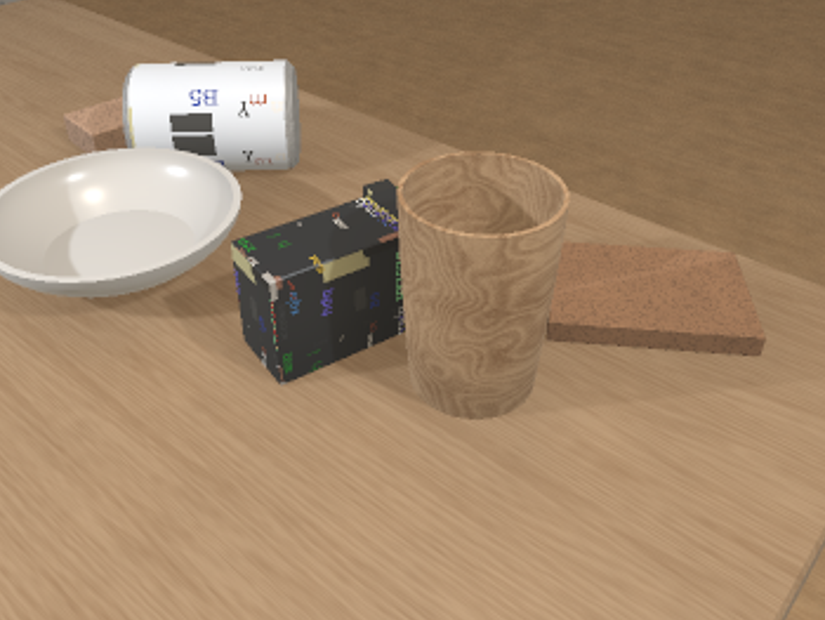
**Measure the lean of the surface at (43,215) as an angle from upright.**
51 degrees

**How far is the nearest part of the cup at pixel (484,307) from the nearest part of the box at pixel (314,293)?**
10mm

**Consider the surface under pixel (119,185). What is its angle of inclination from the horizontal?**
42 degrees

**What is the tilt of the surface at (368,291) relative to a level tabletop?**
90 degrees

